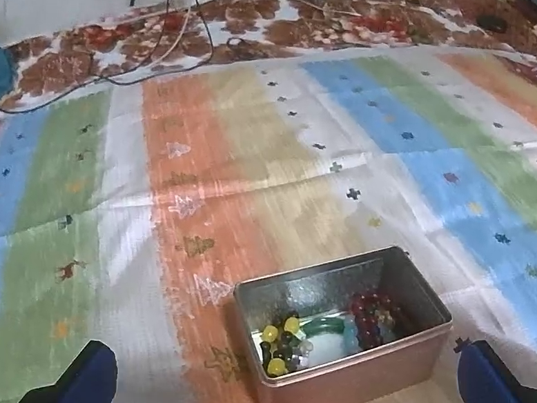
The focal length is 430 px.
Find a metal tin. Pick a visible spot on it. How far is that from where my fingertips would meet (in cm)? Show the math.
Where the fingertips would meet: pixel (285, 339), depth ≈ 13.1 cm
Metal tin: pixel (296, 398), depth ≈ 26.4 cm
Forward = object depth − fingertip depth = 26.4 − 13.1 = 13.3 cm
Right of the fingertips ≈ 0.7 cm
Down from the fingertips ≈ 7.7 cm
Distance = √(forward² + right² + down²) = √(13.3² + 0.7² + 7.7²) = 15.4 cm
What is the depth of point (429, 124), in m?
0.635
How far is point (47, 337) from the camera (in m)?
0.334
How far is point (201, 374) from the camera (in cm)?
31.2
